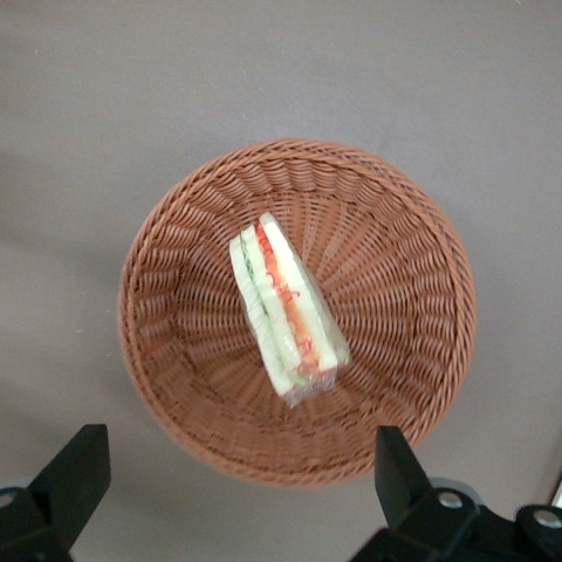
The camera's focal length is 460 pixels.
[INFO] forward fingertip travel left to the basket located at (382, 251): 25 cm
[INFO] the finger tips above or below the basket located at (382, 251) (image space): below
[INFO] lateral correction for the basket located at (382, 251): right
